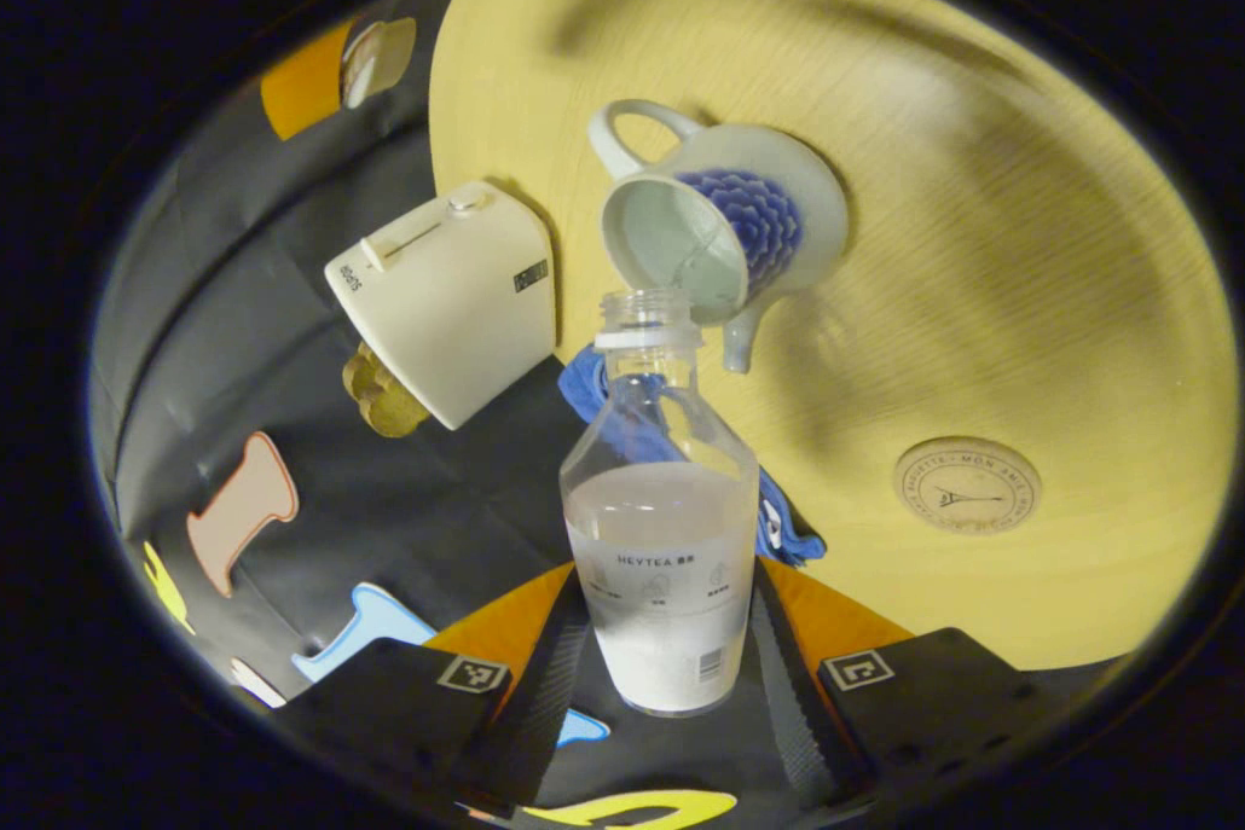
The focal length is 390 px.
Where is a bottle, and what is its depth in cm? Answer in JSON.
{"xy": [660, 471], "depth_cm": 9.6}
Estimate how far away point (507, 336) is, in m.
0.309
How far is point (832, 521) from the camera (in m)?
0.316
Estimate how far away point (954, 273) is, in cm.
11.8
